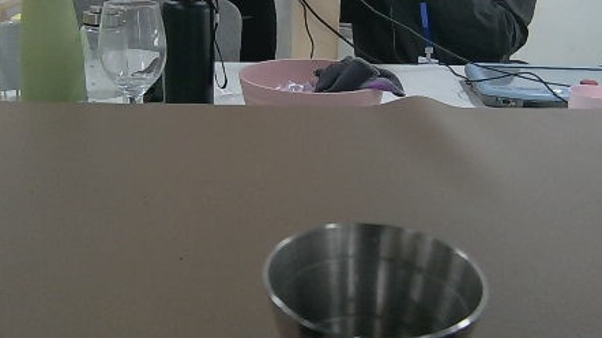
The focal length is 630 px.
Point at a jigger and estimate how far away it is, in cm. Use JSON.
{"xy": [379, 303], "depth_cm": 15.5}
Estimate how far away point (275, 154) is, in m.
0.53
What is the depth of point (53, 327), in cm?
30.0
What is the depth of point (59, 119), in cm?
59.8
